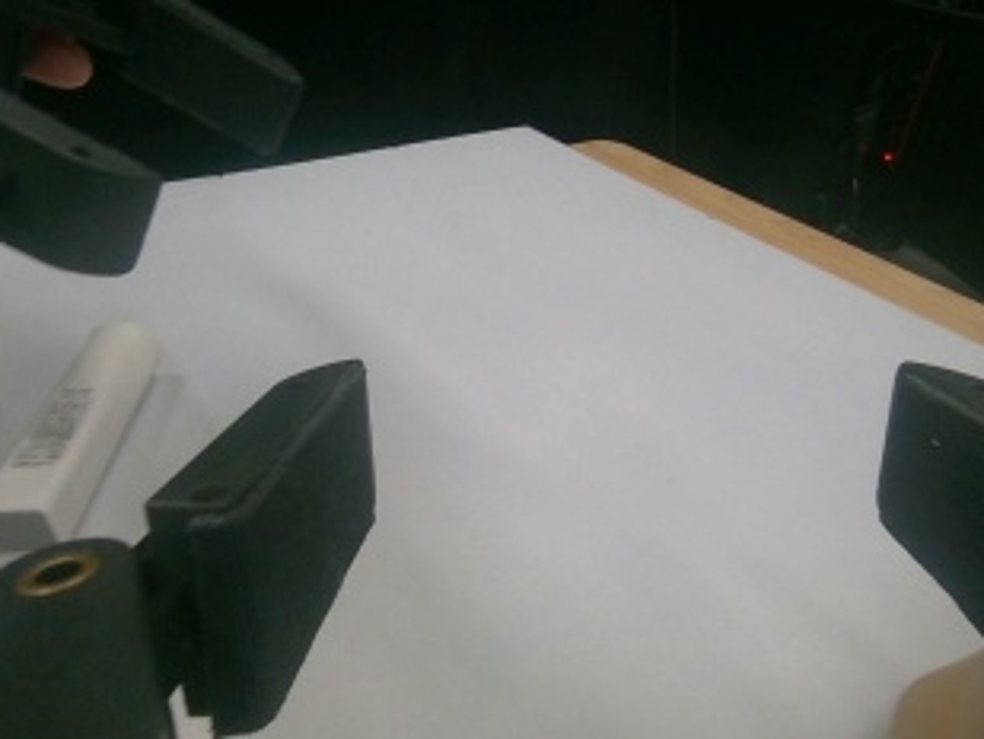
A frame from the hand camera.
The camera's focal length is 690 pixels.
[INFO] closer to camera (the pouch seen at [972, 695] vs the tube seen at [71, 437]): pouch
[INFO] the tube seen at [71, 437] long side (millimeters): 88
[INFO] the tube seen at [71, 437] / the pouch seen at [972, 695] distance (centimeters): 25.0
